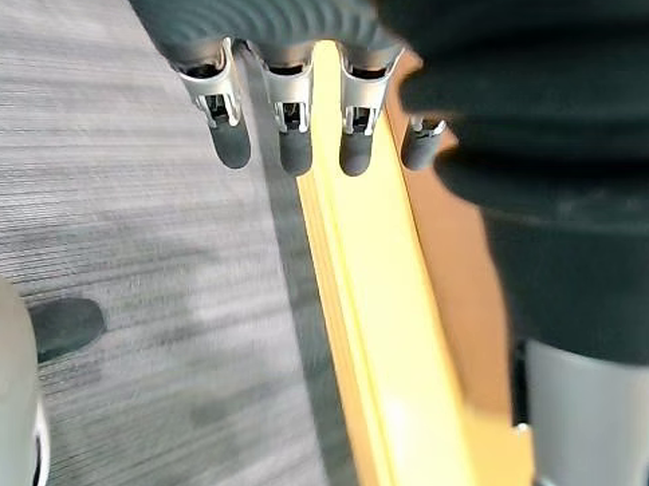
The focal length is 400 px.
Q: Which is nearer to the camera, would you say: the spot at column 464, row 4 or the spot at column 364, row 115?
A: the spot at column 464, row 4
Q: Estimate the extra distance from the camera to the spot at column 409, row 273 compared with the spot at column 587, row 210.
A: 53.3 cm
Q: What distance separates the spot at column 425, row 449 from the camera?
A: 55.2 cm
